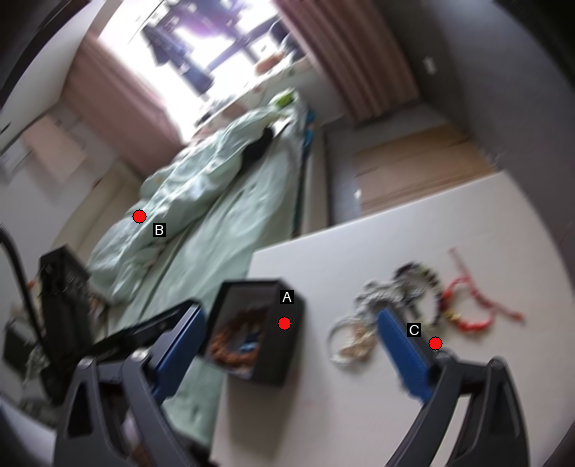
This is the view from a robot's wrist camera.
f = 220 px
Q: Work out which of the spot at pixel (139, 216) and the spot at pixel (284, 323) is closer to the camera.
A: The spot at pixel (284, 323)
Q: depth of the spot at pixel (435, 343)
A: 15.8 centimeters
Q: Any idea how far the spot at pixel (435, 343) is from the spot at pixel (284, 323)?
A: 15.9 centimeters
